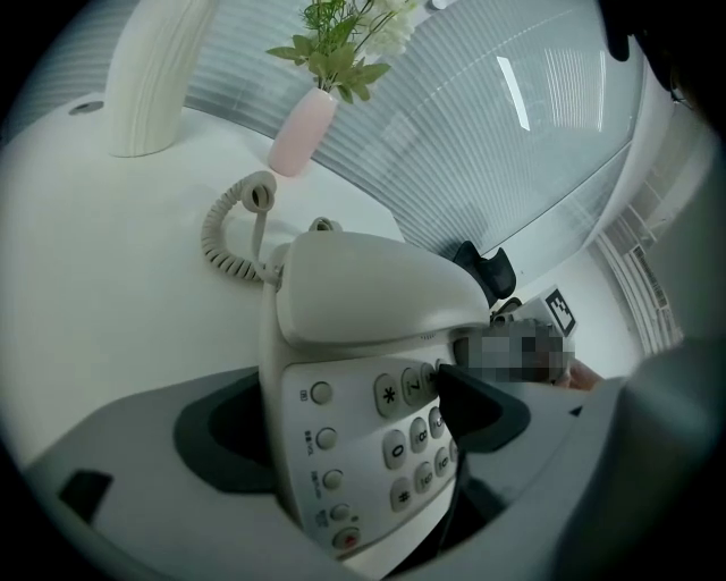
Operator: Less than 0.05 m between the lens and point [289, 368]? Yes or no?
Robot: No
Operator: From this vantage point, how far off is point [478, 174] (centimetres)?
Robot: 45 cm
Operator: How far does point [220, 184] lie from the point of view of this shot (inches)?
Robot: 5 in
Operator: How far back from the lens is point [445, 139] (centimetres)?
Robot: 34 cm
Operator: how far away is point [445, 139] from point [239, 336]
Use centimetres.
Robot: 57 cm
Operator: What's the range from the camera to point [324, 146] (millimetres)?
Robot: 306 mm
